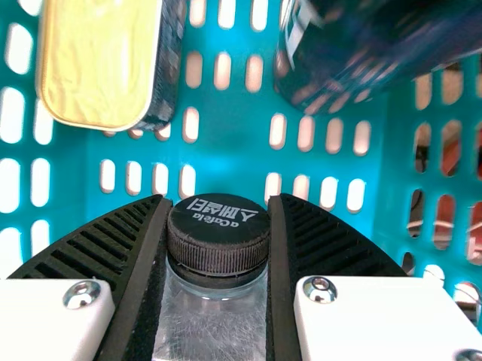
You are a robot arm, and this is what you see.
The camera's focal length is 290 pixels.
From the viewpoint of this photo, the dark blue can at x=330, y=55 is 0.09 meters away.
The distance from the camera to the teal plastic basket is 0.17 meters.
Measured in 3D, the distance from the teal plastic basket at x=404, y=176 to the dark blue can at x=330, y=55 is 0.10 meters.
